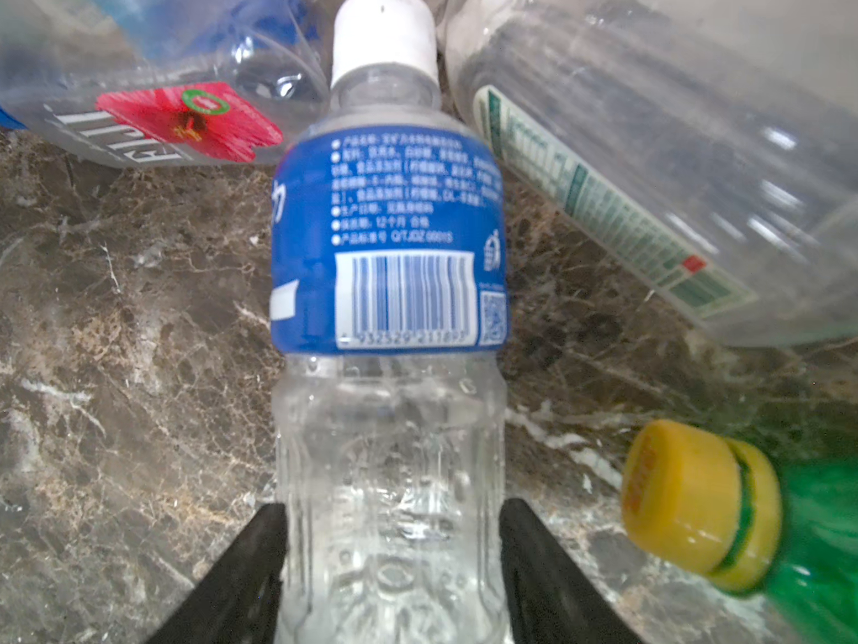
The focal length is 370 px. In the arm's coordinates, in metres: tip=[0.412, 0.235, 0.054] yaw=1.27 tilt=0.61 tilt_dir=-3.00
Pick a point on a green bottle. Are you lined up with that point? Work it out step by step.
Green bottle: pixel (812, 532)
Going straight down, the gripper lands at: (389, 519)
Gap right in the picture ≈ 0.087 m
Gap up in the picture ≈ 0.007 m (measured in the arm's xy plane; from this camera angle, the point appears below the landing spot)
Picture right, in the arm's axes = (cos(yaw), sin(yaw)) = (cos(1.27), sin(1.27)) = (0.296, 0.955)
Picture up, in the arm's axes = (-sin(yaw), cos(yaw)) = (-0.955, 0.296)
Move = gap right · picture right + gap up · picture up = 0.087 · (0.296, 0.955) + 0.007 · (-0.955, 0.296) = (0.019, 0.085) m
Target = tip + move = (0.412, 0.235) + (0.019, 0.085) = (0.431, 0.320) m
Length of the move = √(0.019² + 0.085²) = 0.087 m
Lined up (within 0.02 m)? 0.087 ≥ 0.02, so no
